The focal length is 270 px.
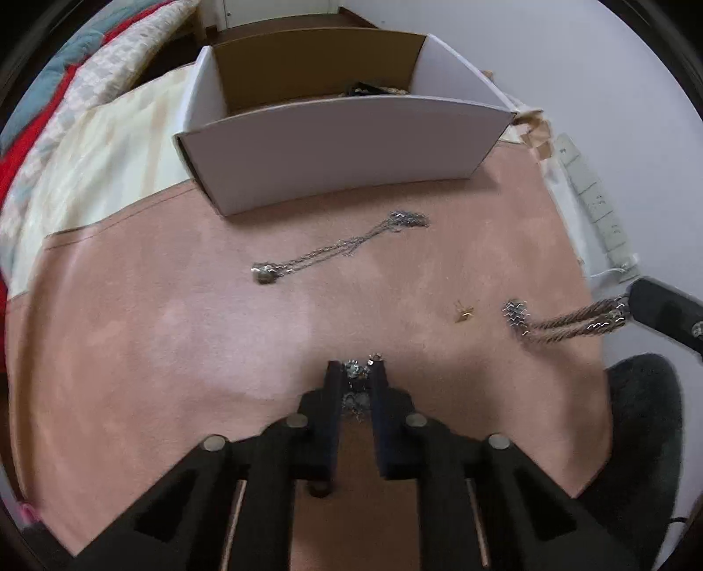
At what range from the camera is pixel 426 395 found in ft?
0.44

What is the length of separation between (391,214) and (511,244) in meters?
0.09

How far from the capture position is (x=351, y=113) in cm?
10.1

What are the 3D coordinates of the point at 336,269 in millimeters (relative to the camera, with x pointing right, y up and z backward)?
(-9, 15, -146)

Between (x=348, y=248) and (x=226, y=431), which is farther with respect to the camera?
(x=348, y=248)

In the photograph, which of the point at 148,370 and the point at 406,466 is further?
the point at 148,370

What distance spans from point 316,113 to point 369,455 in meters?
0.16

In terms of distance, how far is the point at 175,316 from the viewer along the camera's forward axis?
128 mm

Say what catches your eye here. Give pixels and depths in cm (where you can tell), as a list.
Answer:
- dark cushion (646, 431)
- pink cloth (154, 330): 12.4 cm
- small gold earring (464, 311): 14.8 cm
- white cardboard box (334, 145): 11.9 cm
- wall socket strip (593, 198)

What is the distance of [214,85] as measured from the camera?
130 millimetres

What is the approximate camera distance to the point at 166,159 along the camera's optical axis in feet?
0.51

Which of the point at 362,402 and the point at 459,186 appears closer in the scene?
the point at 362,402

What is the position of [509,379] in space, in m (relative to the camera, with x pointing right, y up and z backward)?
(0.095, -0.050, -0.140)

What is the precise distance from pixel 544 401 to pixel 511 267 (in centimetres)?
9.6

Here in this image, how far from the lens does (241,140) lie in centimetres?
9.7

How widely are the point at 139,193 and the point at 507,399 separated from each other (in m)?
0.29

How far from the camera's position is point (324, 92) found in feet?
0.60

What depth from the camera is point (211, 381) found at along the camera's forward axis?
12.2cm
